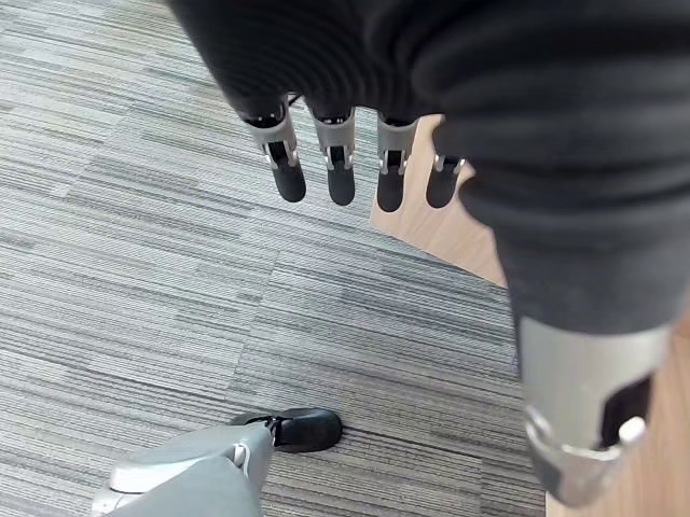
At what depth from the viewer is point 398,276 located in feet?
2.163

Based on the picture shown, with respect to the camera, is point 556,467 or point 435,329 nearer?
point 556,467

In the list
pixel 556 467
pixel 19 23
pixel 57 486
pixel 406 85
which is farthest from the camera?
pixel 19 23

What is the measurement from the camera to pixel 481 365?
1.973 feet

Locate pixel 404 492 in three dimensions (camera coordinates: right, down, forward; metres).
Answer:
(0.083, 0.342, 0.541)

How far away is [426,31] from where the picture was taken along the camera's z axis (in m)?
0.053

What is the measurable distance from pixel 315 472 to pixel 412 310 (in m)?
0.314

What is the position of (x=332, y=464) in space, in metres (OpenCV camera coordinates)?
(-0.032, 0.298, 0.542)

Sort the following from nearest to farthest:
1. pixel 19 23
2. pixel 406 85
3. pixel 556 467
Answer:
1. pixel 406 85
2. pixel 556 467
3. pixel 19 23

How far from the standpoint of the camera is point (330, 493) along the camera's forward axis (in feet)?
1.747

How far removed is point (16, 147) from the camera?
0.721 meters

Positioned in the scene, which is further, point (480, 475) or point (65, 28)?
point (65, 28)

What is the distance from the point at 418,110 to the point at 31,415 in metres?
0.720

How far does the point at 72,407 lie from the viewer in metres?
0.528

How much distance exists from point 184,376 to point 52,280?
30.4 cm

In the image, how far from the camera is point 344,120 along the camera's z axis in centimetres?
12.3

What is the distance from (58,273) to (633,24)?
79.7 cm

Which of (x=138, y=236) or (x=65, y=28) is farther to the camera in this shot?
(x=65, y=28)

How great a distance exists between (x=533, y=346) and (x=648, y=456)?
26.52 inches

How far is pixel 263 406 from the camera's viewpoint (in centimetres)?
55.3

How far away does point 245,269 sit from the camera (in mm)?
644

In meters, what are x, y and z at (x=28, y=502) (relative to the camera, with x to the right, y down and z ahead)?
(-0.468, 0.324, 0.478)

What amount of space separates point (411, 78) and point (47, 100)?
43.09 inches
